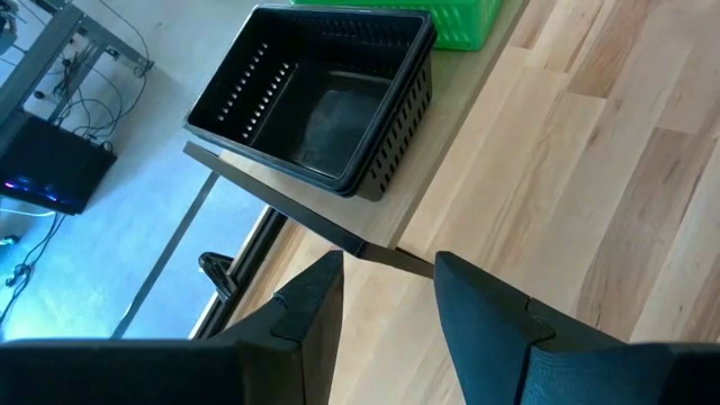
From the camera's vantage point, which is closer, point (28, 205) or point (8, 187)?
point (8, 187)

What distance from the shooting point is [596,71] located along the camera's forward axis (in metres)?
0.363

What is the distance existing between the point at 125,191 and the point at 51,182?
0.506 metres

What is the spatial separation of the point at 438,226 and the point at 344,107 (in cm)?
16.7

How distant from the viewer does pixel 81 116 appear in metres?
2.738

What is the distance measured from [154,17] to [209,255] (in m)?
3.242

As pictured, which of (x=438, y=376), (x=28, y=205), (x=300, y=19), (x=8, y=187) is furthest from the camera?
(x=28, y=205)

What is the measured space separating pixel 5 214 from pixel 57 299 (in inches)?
49.48

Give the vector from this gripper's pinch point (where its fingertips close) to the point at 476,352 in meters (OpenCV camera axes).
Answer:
(0.014, 0.013, -0.031)

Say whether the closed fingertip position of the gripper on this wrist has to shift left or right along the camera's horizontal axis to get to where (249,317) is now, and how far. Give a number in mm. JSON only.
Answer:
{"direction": "left", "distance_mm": 31}

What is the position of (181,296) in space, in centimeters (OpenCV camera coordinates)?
(-88.9, 44.6, 178.0)

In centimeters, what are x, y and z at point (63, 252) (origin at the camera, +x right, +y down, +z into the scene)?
(-195.2, 30.6, 235.2)

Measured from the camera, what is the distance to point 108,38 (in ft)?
8.258

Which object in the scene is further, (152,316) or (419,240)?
(152,316)

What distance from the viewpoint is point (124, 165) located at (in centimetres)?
237.5

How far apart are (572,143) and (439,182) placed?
133 millimetres

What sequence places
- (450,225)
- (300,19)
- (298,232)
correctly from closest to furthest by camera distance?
(300,19)
(450,225)
(298,232)

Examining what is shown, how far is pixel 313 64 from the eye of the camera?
0.999 feet

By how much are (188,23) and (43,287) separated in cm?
204.5

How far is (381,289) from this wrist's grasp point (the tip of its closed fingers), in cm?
28.3

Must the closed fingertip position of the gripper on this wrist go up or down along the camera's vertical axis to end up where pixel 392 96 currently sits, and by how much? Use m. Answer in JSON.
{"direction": "up", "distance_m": 0.076}

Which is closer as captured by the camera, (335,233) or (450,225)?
(335,233)

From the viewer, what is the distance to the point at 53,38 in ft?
6.540

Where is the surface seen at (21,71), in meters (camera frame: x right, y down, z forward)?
(-1.856, -0.732, 1.967)

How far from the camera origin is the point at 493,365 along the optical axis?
0.234 feet

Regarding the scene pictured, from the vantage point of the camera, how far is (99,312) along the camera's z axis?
78.89 inches

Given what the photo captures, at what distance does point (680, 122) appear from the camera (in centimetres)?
31.7
